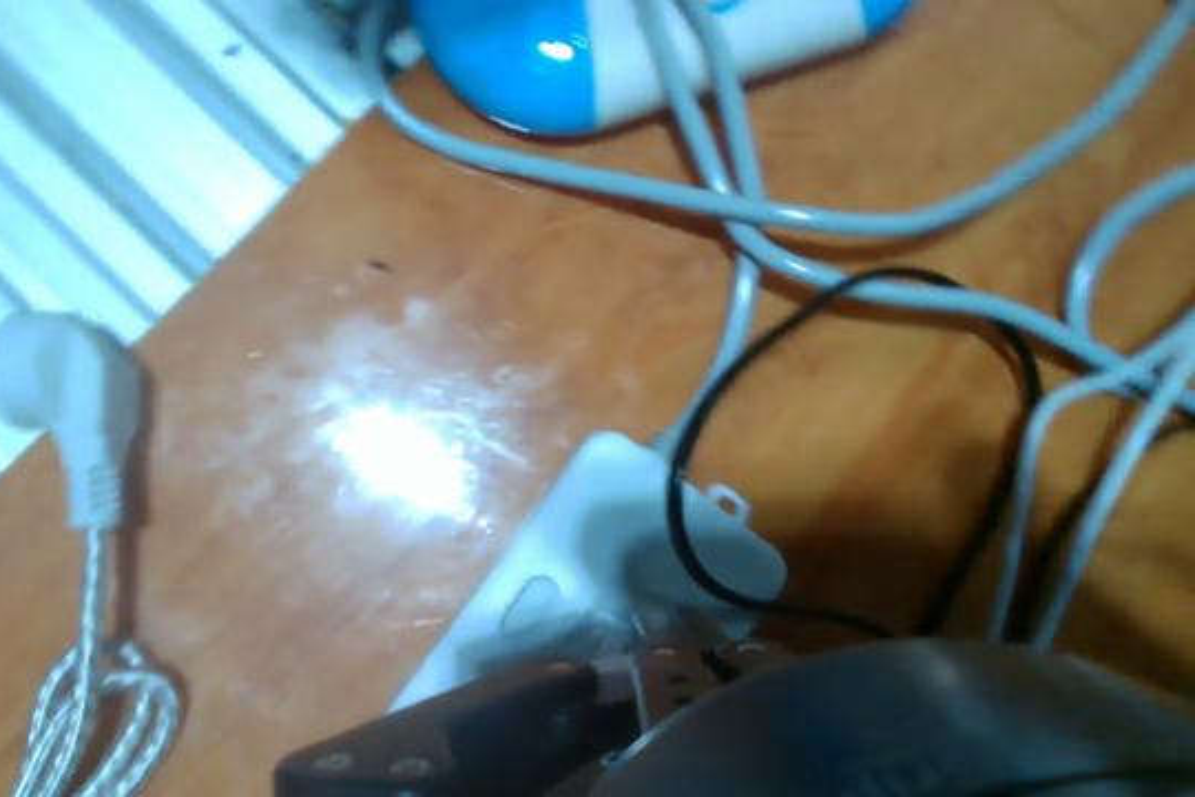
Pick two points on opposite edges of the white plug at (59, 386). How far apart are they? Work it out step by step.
Physical size ≈ 5.4 cm
Opposite edges: (8, 318), (120, 467)
Apparent size = √((120 − 8)² + (467 − 318)²) = 186 px
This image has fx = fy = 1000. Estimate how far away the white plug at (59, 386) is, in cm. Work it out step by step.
Depth = focal length × physical size / apparent size = 1000 × 5.4 / 186 = 29.0 cm
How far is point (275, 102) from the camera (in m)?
0.33
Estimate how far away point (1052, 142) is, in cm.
31.4
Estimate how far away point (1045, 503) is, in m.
0.32
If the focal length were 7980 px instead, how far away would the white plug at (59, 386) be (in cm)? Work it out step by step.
Depth = focal length × physical size / apparent size = 7980 × 5.4 / 186 = 231.7 cm
